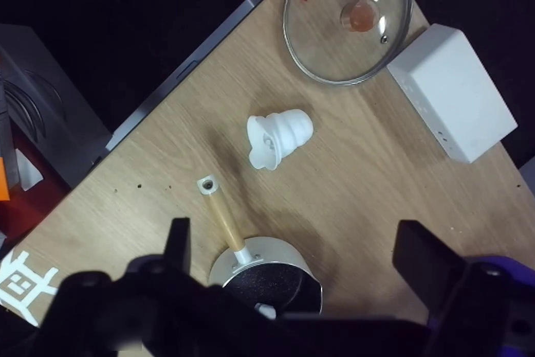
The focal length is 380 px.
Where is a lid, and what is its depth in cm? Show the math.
Position in the image: (332, 44)
Opposite edges: (286, 42), (403, 42)
Apparent size = 403 − 286 = 117 px
True size ≈ 16.2 cm
Distance = focal length × true size / apparent size = 380 × 16.2 / 117 = 52.6 cm
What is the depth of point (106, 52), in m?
1.199
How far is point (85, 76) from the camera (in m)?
1.215
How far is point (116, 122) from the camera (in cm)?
128.0
